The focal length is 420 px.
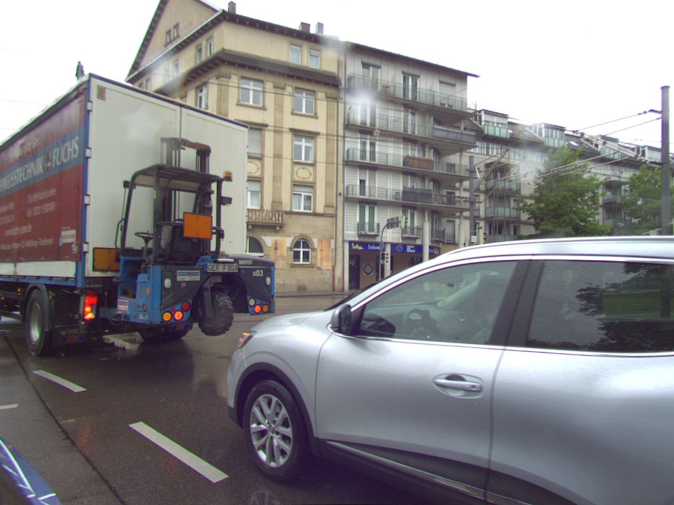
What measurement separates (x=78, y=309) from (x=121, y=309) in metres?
0.58

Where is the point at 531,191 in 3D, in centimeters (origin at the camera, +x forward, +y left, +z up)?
(4545, -2128, 653)

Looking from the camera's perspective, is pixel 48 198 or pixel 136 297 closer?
pixel 136 297

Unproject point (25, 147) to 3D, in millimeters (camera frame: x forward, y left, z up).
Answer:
(7335, 5349, 1746)

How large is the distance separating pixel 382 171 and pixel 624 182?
33.1 meters

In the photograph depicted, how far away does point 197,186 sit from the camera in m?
5.83

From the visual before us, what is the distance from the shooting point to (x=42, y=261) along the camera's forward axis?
647 cm

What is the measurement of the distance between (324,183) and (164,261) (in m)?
27.0

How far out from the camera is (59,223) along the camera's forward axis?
5979 mm

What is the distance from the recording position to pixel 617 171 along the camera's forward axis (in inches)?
2039

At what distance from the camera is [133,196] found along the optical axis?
5.83 meters

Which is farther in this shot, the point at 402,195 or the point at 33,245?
the point at 402,195

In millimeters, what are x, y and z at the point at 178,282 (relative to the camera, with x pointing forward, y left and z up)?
(5019, 1875, -341)

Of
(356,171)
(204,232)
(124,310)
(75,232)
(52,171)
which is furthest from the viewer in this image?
(356,171)

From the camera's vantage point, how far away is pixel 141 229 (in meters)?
5.91

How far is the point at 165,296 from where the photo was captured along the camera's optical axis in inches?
193

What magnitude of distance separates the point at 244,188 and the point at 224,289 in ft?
6.85

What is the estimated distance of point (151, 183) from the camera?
5496 mm

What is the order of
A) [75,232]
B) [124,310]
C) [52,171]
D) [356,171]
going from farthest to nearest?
[356,171]
[124,310]
[52,171]
[75,232]

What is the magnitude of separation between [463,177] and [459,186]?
562 cm

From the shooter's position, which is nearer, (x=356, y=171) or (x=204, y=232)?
(x=204, y=232)

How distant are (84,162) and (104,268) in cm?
135

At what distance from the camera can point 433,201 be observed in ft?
119
